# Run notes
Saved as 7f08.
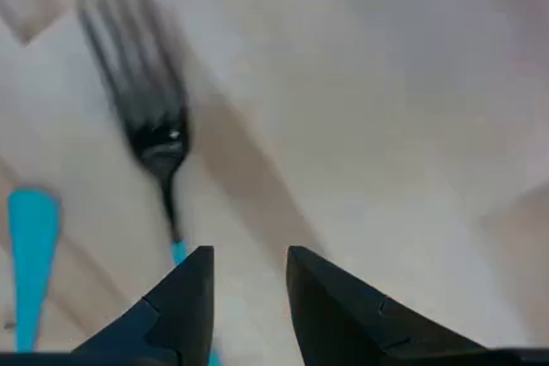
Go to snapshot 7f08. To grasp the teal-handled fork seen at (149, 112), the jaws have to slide left.
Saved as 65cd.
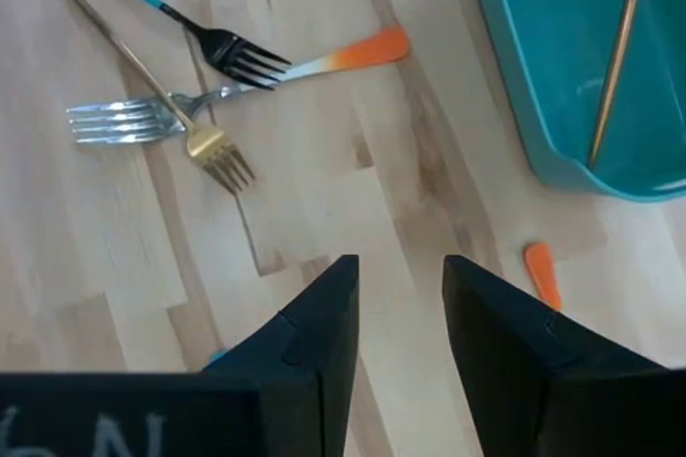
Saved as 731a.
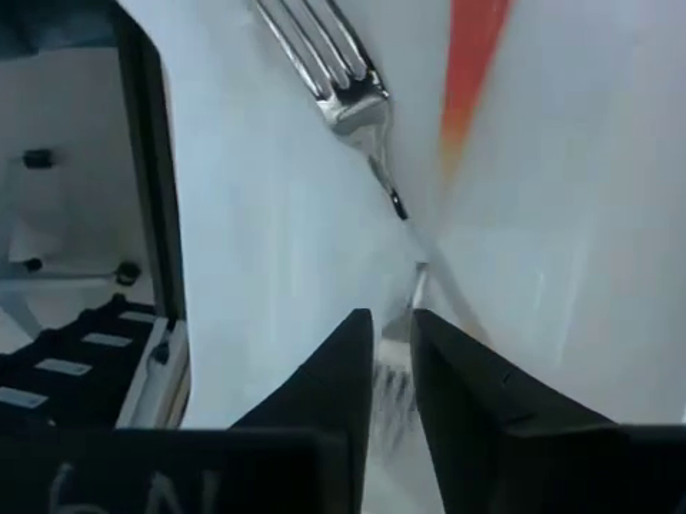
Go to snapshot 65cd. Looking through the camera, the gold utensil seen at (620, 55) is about 27.8 centimetres away.
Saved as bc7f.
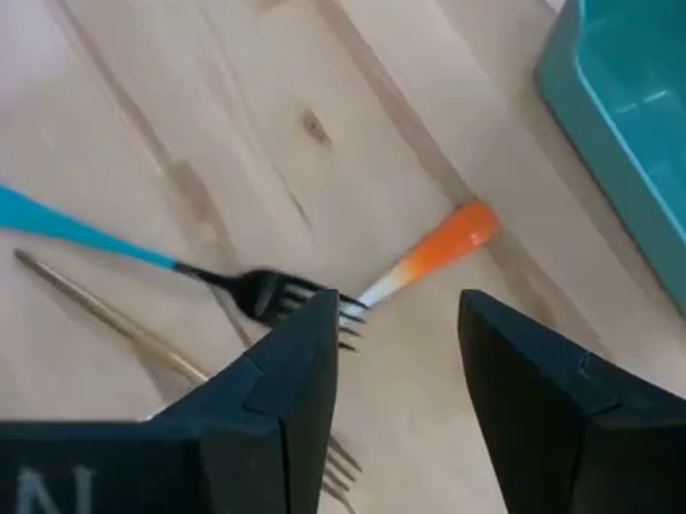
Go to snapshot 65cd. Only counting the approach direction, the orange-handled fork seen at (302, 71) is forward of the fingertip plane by 20.3 centimetres.
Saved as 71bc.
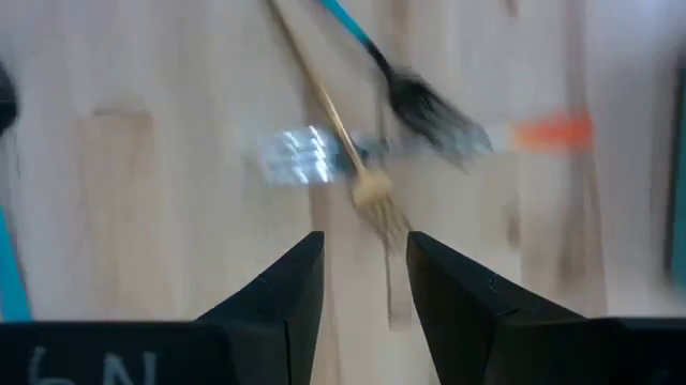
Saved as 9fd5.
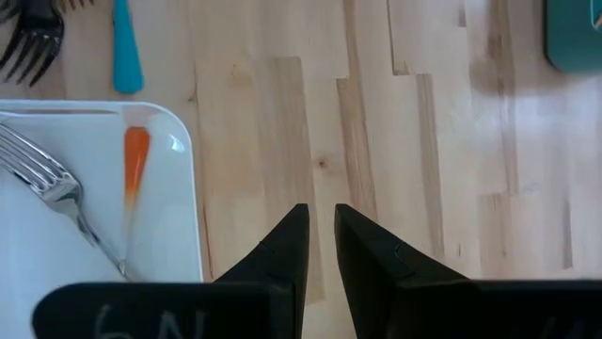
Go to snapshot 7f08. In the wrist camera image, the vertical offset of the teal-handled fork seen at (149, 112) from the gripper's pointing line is 3.5 centimetres up.
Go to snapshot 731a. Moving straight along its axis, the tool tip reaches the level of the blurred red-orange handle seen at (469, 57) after 7.3 centimetres.
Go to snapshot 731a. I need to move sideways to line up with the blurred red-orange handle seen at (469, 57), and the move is 2.7 centimetres to the right.
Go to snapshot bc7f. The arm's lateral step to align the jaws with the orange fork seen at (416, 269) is 1.5 centimetres to the right.
